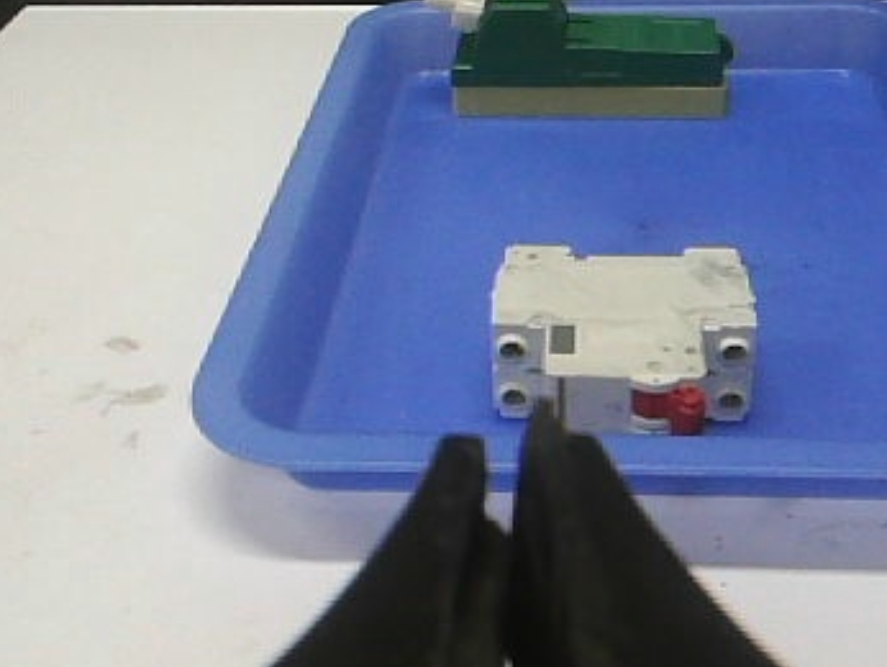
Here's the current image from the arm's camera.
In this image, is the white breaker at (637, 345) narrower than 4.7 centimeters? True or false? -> false
